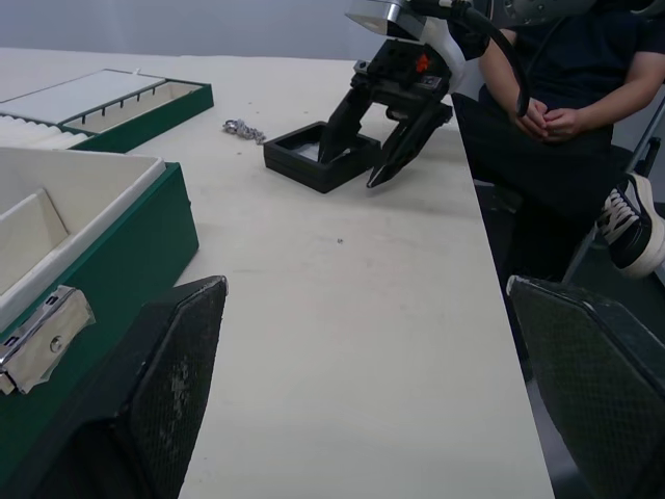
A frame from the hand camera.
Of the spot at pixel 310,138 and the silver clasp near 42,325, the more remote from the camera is the spot at pixel 310,138.
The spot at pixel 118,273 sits 0.178m from the camera.
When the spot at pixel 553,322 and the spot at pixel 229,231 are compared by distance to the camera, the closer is the spot at pixel 553,322.
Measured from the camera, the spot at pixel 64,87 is 0.434m away.
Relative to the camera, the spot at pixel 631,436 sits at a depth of 0.062m.
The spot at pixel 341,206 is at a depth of 0.292m.
